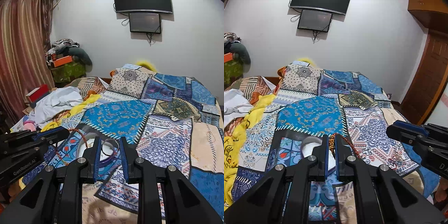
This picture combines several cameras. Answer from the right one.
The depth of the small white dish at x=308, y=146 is 23.3 cm.
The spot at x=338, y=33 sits 114.9 cm from the camera.
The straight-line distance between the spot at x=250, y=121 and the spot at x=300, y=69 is 43.1 cm.
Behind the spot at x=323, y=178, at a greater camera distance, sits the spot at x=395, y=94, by 197.4 cm.
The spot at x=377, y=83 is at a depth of 178.9 cm.
